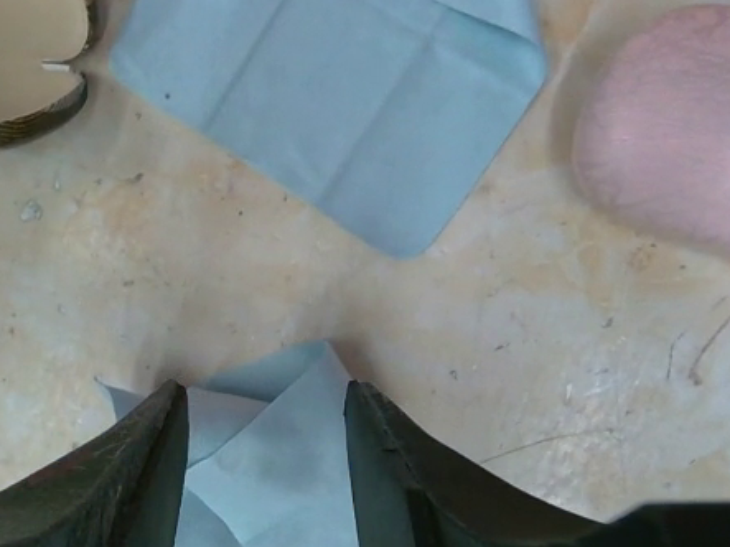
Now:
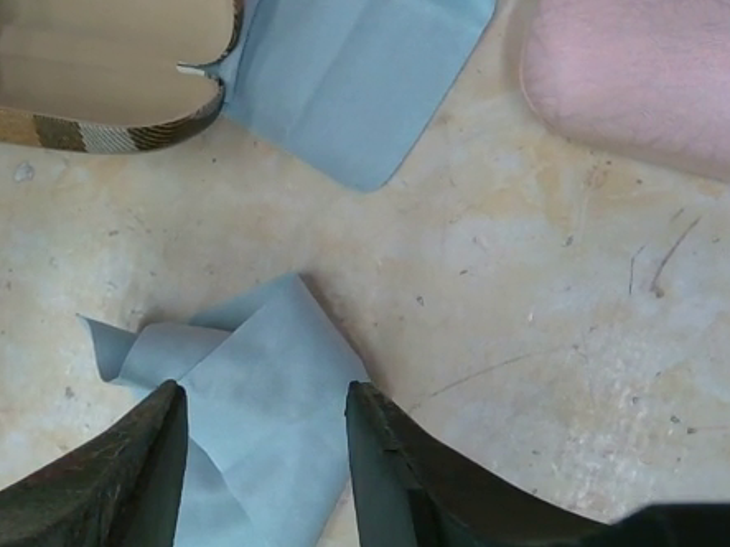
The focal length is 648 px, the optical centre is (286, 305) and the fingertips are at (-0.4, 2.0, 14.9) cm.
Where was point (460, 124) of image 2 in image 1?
[503, 194]
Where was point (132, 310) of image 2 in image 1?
[147, 366]
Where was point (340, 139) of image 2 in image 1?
[376, 201]
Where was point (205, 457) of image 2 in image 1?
[223, 527]
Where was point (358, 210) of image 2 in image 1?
[392, 276]
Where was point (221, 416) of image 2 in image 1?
[246, 491]
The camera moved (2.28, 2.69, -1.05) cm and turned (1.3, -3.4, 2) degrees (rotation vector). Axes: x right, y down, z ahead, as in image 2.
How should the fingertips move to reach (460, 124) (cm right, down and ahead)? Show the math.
Same point in image 1: (503, 194)
Lens distortion: small
Without the rotation = (503, 194) rotated by (-1.3, 3.4, -2) degrees = (542, 199)
Shift in x = 542 - 460 = 82 px
Pixels from centre = 542 - 286 = 256 px
Depth = (focal length × move right - pixels from centre × move ahead) / shift = (648 × 2.28 - 256 × (-1.05)) / 82 = (1477.44 - (-268.8)) / 82 = 1746.24 / 82 = 21.3 cm
Right of the camera = (x - centre x) × depth / focal length = (460 - 286) × 21.3 / 648 = 5.7 cm
Down from the camera = (y - centre y) × depth / focal length = (124 - 305) × 21.3 / 648 = -5.9 cm
Offset = (right, down, depth) - fingertips = (5.7, -5.9, 21.3) - (-0.4, 2.0, 14.9) = (6.1, -7.9, 6.4) cm
Is that point where the fingertips would close? no
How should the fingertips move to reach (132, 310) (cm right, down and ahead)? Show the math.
Same point in image 1: (147, 366)
Lens distortion: small
Without the rotation = (147, 366) rotated by (-1.3, 3.4, -2) degrees = (189, 384)
Shift in y = 384 - 310 = 74 px
Pixels from centre = 384 - 305 = 79 px
Depth = (focal length × move down - pixels from centre × move ahead) / shift = (648 × 2.69 - 79 × (-1.05)) / 74 = (1743.12 - (-82.95)) / 74 = 1826.07 / 74 = 24.7 cm
Right of the camera = (x - centre x) × depth / focal length = (132 - 286) × 24.7 / 648 = -5.9 cm
Down from the camera = (y - centre y) × depth / focal length = (310 - 305) × 24.7 / 648 = 0.2 cm
Offset = (right, down, depth) - fingertips = (-5.9, 0.2, 24.7) - (-0.4, 2.0, 14.9) = (-5.5, -1.8, 9.8) cm
Is that point where the fingertips would close? no
